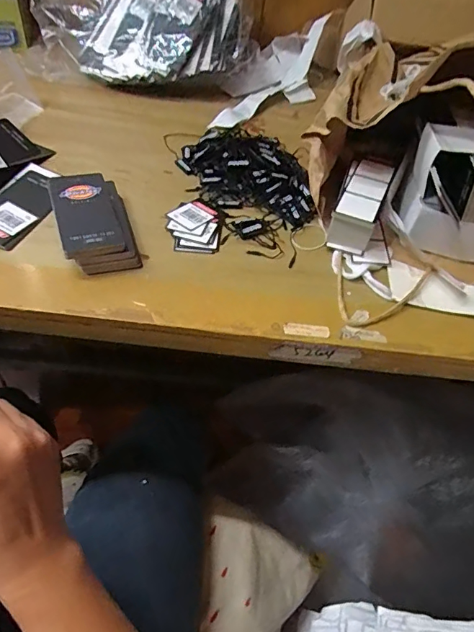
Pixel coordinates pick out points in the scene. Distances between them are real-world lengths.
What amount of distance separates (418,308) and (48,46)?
0.591m

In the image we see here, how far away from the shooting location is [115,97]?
1.958 ft

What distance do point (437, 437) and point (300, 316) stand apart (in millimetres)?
528

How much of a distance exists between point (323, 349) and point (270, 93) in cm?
44.9

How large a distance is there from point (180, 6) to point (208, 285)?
0.415m

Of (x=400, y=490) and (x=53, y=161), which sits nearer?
(x=53, y=161)

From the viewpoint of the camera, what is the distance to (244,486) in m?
0.902

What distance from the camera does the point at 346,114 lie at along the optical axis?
0.401 metres

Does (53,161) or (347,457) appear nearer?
(53,161)

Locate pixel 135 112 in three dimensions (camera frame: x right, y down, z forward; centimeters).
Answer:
(-13.1, -26.1, 58.1)

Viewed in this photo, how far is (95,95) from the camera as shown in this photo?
1.970 ft

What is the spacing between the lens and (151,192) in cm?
47.6

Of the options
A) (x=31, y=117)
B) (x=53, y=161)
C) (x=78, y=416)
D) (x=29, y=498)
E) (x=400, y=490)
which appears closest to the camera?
(x=29, y=498)

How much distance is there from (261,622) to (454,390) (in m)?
0.607

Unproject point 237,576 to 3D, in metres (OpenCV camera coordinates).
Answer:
(0.000, 0.292, 0.494)

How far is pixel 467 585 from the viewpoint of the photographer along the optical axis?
0.710 m

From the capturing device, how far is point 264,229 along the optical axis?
1.467ft

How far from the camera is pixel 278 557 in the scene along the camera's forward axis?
55.7 cm

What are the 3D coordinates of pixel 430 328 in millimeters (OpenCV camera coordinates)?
(166, 11, 388)

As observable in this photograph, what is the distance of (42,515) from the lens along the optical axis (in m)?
0.239

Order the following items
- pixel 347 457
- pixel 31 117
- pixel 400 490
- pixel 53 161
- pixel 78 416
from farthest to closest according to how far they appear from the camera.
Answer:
pixel 78 416
pixel 347 457
pixel 400 490
pixel 31 117
pixel 53 161

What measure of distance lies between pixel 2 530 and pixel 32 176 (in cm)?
36.0

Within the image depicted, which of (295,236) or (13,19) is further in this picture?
(13,19)
